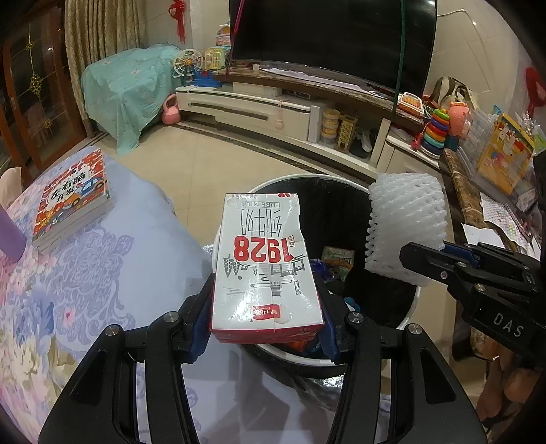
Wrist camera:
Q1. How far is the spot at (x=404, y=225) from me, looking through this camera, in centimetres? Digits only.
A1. 11.8

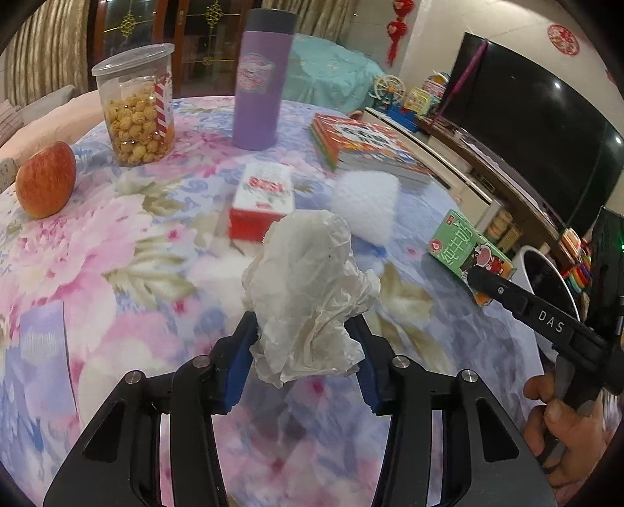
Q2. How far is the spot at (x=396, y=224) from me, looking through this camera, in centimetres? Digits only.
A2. 24.7

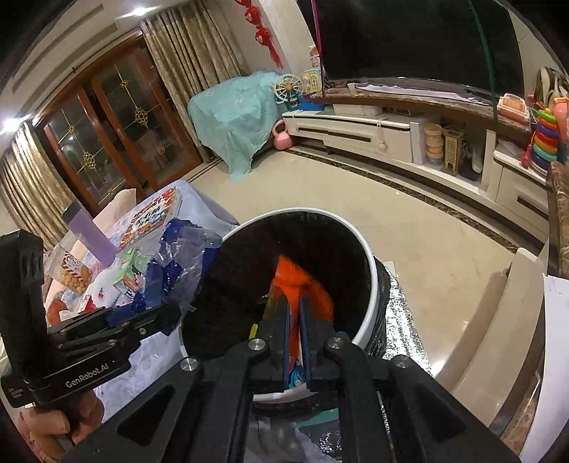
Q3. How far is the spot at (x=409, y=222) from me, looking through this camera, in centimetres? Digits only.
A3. 83.0

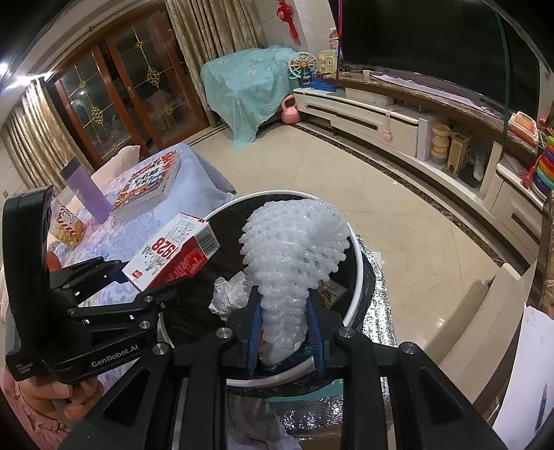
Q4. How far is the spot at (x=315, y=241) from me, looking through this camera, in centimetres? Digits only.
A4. 12.9

